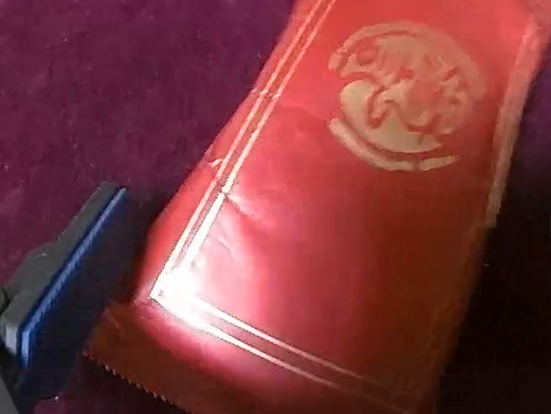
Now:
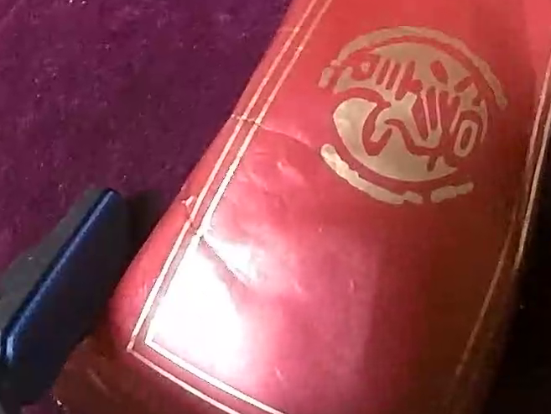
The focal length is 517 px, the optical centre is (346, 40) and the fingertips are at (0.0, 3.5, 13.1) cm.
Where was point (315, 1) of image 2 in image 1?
out of view
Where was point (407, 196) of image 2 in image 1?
[400, 164]
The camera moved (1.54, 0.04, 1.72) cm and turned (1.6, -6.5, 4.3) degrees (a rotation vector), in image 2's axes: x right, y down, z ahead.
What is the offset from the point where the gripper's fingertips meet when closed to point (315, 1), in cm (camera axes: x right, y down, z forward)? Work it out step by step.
Same point in image 1: out of view, so can't triangulate
Depth ≈ 11.6 cm
Right of the camera = (x - centre x) × depth / focal length = (315 - 346) × 11.6 / 517 = -0.7 cm
Down from the camera = (y - centre y) × depth / focal length = (1 - 40) × 11.6 / 517 = -0.9 cm
From the fingertips = (right, down, depth) - fingertips = (-0.7, -0.9, 11.6) - (0.0, 3.5, 13.1) = (-0.7, -4.4, -1.5) cm
Is that point where the fingertips would close? no
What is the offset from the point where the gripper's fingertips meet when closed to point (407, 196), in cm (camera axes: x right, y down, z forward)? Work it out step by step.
Same point in image 1: (400, 164)
Lens distortion: small
Corrected for the turn = (400, 164) rotated by (-1.6, 6.5, -4.3) degrees = (471, 175)
Shift in x = 471 - 407 = 64 px
Pixels from centre = 471 - 346 = 125 px
Depth = (focal length × move right - pixels from centre × move ahead) / shift = (517 × 1.54 - 125 × 1.72) / 64 = (796.18 - 215) / 64 = 581.18 / 64 = 9.1 cm
Right of the camera = (x - centre x) × depth / focal length = (407 - 346) × 9.1 / 517 = 1.1 cm
Down from the camera = (y - centre y) × depth / focal length = (196 - 40) × 9.1 / 517 = 2.7 cm
From the fingertips = (right, down, depth) - fingertips = (1.1, 2.7, 9.1) - (0.0, 3.5, 13.1) = (1.1, -0.8, -4.0) cm
Is that point where the fingertips would close? maybe
